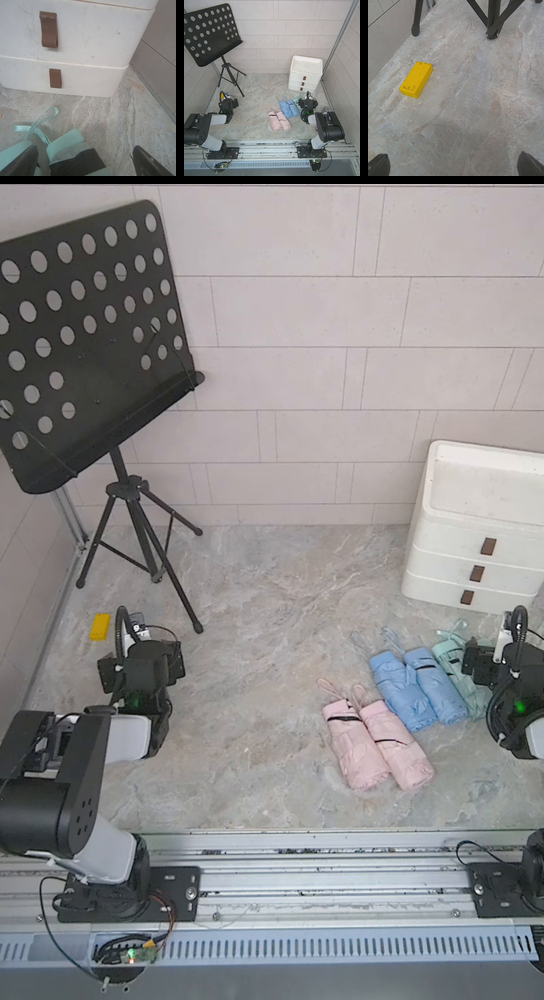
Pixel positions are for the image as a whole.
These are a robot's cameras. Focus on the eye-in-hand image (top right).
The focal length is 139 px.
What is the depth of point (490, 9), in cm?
22.3
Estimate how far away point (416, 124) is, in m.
0.193
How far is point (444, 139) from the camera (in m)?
0.175
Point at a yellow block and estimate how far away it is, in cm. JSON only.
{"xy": [416, 80], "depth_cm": 22.5}
